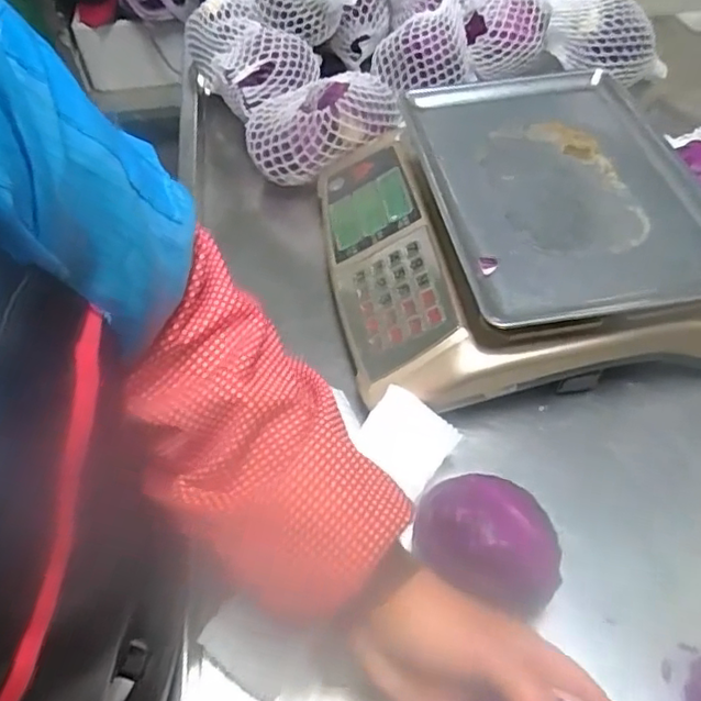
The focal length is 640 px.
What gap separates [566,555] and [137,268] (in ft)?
1.27

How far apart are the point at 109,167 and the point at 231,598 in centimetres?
30.8

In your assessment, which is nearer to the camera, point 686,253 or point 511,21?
point 686,253

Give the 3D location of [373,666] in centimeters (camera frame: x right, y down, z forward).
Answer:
(1.2, 16.3, 34.3)

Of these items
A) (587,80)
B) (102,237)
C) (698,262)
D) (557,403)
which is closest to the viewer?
(102,237)

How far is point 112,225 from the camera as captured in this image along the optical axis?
0.27m

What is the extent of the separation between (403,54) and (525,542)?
0.61 metres

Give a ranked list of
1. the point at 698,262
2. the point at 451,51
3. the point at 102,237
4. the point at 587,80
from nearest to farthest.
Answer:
the point at 102,237 → the point at 698,262 → the point at 587,80 → the point at 451,51

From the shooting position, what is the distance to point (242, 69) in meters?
0.74

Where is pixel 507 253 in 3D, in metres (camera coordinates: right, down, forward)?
(0.135, -0.085, 0.546)

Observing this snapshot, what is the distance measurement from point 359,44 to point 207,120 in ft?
0.80

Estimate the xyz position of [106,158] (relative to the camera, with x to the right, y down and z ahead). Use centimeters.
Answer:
(-10.0, -7.9, 25.7)

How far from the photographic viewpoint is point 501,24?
31.36 inches

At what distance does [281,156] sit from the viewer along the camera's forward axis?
716 millimetres

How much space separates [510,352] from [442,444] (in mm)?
94

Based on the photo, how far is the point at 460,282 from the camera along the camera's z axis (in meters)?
0.55

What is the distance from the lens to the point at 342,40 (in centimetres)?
87.9

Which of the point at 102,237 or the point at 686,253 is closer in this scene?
the point at 102,237

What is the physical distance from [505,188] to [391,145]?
6.28 inches

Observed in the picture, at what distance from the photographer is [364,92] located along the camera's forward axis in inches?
27.60

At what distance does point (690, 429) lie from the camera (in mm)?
572

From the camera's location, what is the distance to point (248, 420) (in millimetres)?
338
